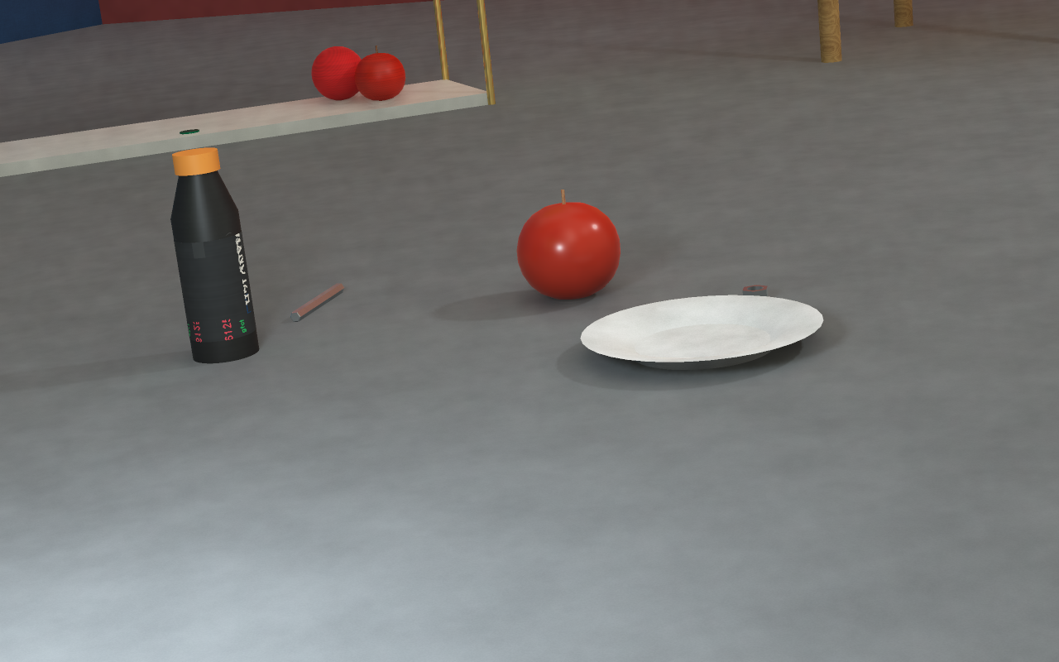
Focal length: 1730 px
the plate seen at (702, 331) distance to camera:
1.09 m
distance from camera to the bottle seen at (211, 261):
1.14 m
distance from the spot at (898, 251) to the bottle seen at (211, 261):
0.49 m
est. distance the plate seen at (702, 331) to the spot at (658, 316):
0.04 m
